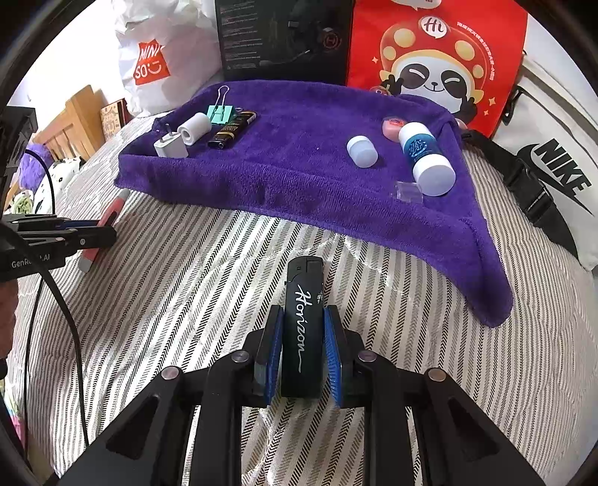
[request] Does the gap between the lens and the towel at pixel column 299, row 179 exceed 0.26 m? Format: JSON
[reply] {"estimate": false}
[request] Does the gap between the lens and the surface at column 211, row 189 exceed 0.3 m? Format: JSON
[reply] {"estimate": false}
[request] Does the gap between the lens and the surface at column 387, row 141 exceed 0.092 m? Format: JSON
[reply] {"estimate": true}
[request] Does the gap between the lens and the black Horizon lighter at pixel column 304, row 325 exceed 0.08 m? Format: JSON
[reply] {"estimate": true}
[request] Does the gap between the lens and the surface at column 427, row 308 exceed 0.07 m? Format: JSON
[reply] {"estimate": true}
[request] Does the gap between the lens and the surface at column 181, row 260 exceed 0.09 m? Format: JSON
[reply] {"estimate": true}
